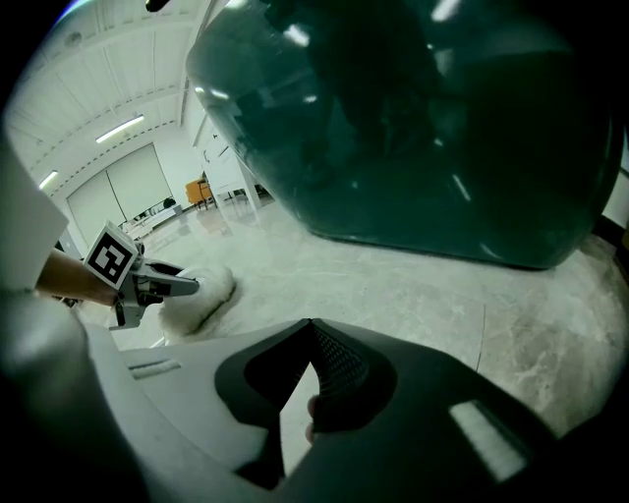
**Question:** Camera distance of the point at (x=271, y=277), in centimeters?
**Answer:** 30.5 cm

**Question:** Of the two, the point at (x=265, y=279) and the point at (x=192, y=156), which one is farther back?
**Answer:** The point at (x=192, y=156)

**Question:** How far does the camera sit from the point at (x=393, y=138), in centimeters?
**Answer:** 13.8 cm

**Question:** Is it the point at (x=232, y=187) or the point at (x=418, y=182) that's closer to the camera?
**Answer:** The point at (x=418, y=182)

